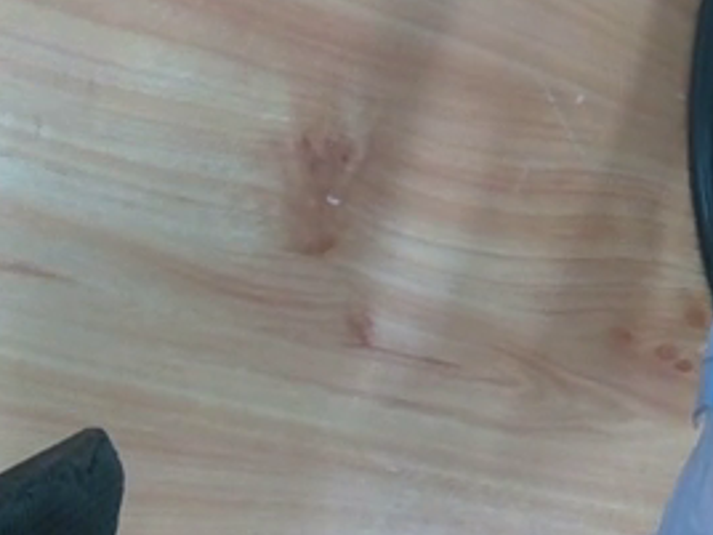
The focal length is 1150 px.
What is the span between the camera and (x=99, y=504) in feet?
0.49

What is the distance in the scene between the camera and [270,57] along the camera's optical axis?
0.23 meters

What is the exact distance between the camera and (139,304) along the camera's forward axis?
0.23 meters

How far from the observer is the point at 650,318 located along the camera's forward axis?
0.25 m

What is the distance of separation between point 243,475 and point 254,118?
0.07 m

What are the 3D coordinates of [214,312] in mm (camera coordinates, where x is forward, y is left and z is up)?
(229, 27, -9)

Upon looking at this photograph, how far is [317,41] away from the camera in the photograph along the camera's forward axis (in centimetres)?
23.5

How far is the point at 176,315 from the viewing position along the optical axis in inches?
8.96

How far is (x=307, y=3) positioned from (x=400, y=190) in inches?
1.64

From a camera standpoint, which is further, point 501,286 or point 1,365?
point 501,286

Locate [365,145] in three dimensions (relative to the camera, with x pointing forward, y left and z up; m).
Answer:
(0.237, -0.002, 0.025)

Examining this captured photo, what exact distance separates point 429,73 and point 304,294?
2.08 inches

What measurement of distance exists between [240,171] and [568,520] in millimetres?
103

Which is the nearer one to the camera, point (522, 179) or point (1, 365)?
point (1, 365)

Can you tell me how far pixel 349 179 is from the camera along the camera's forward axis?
0.24 metres

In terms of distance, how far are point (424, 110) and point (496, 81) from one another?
0.02 m

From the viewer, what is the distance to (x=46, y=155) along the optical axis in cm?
22.2

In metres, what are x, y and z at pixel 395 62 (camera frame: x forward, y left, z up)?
(0.239, -0.008, 0.042)

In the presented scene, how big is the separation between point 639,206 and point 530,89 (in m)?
0.04

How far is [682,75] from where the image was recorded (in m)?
0.26
